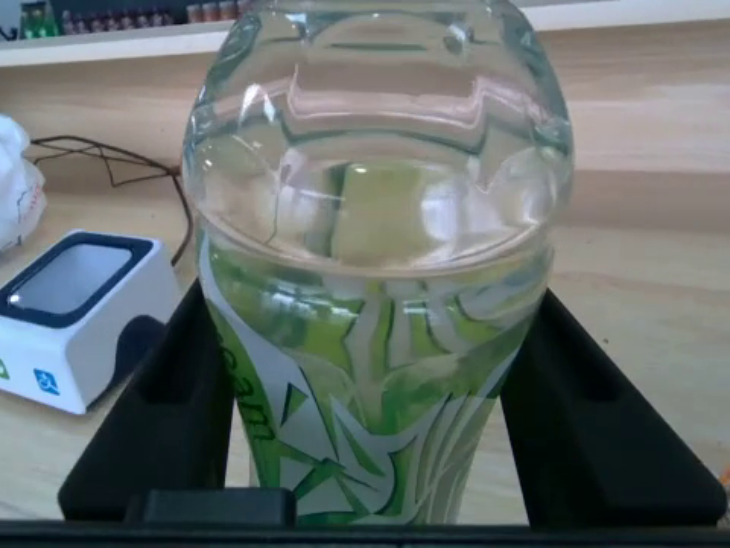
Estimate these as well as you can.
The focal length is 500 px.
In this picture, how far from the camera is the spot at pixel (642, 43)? roughly 0.480 m
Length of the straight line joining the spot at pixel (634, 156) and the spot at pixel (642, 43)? roughly 0.111 m
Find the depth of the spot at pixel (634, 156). roughly 0.537 m
